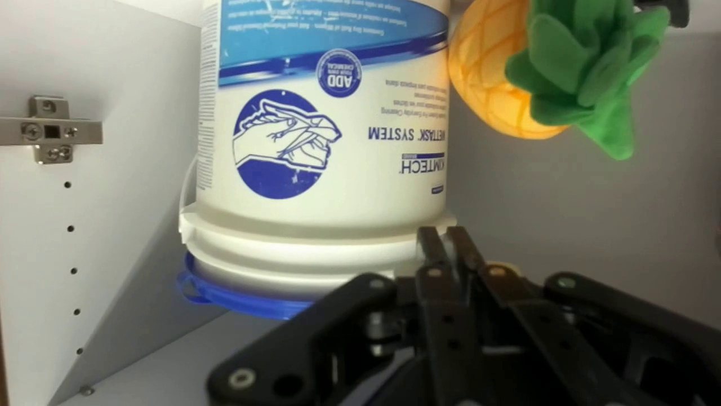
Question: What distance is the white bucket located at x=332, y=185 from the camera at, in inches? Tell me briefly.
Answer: The white bucket located at x=332, y=185 appears at a camera distance of 8.4 in.

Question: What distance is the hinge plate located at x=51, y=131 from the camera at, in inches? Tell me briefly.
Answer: The hinge plate located at x=51, y=131 appears at a camera distance of 10.3 in.

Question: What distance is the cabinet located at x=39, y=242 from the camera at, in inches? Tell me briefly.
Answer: The cabinet located at x=39, y=242 appears at a camera distance of 10.7 in.

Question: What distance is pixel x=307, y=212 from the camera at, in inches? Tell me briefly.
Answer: Pixel x=307, y=212 appears at a camera distance of 8.5 in.

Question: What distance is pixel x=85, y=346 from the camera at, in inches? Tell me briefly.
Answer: Pixel x=85, y=346 appears at a camera distance of 12.1 in.

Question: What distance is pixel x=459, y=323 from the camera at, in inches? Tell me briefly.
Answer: Pixel x=459, y=323 appears at a camera distance of 3.8 in.

